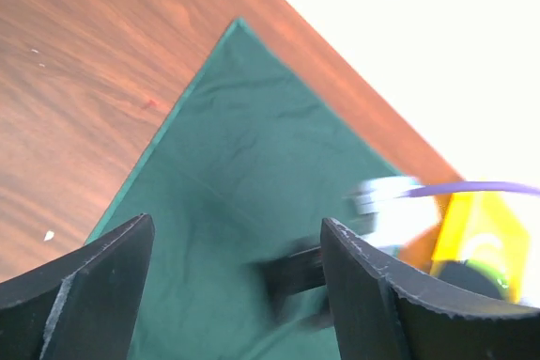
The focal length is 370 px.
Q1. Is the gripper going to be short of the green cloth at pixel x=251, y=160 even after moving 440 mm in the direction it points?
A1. No

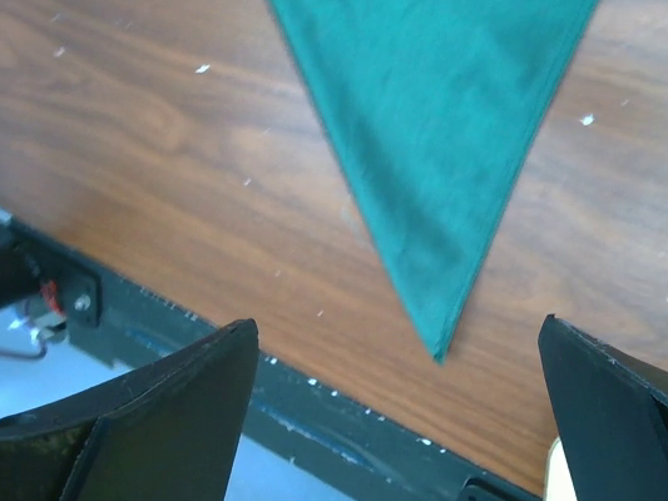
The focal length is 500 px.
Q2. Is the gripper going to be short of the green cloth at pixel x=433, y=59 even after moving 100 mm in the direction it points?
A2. Yes

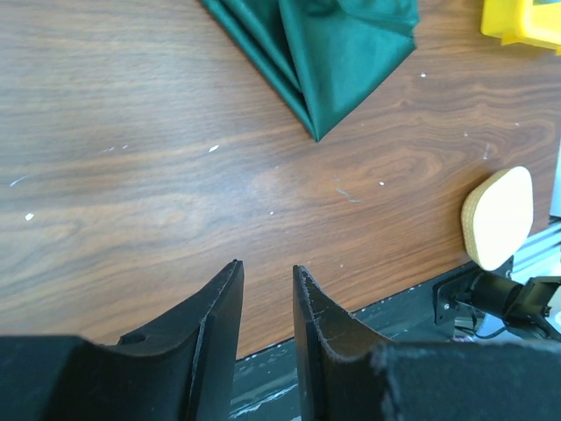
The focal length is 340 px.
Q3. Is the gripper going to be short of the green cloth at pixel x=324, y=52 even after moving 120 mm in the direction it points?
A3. Yes

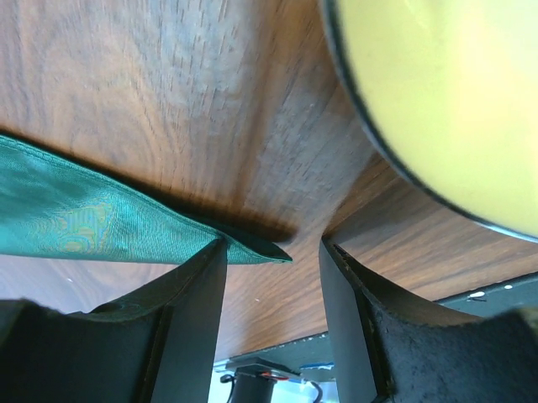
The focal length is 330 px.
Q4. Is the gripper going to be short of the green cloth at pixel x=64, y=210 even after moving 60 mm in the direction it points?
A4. No

